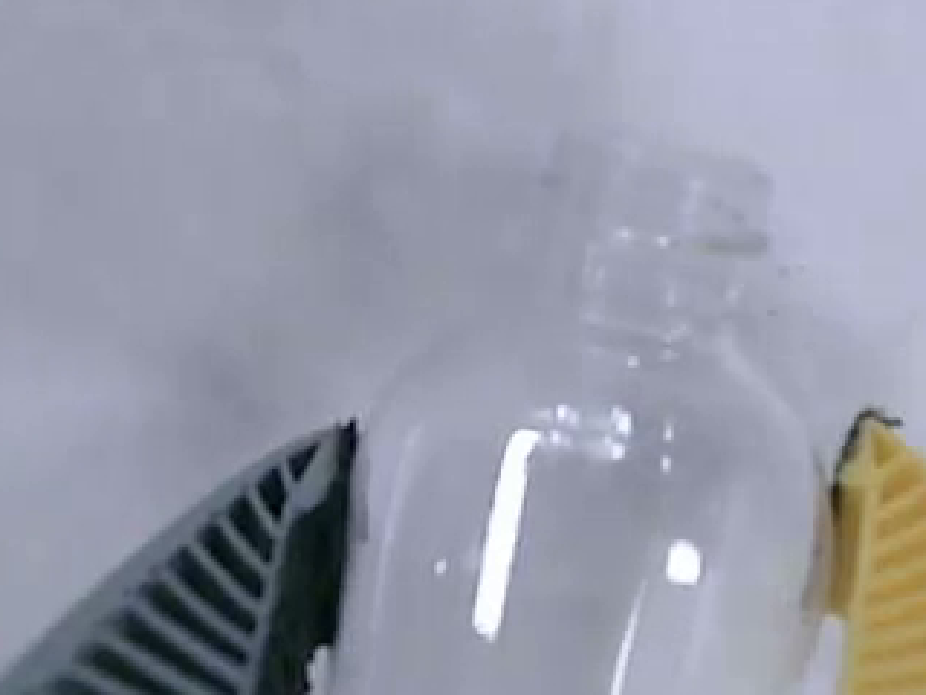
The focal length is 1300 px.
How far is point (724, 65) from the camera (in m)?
0.127
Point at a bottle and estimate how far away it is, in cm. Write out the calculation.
Pixel: (583, 609)
Opposite edges: (358, 530), (820, 589)
Span in pixels = √((820 - 358)² + (589 - 530)²) = 466 px
Actual span ≈ 4.2 cm
Depth = focal length · actual span / span in pixels = 1300 · 4.2 / 466 = 11.7 cm
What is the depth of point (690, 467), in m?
0.115
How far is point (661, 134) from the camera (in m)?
0.128
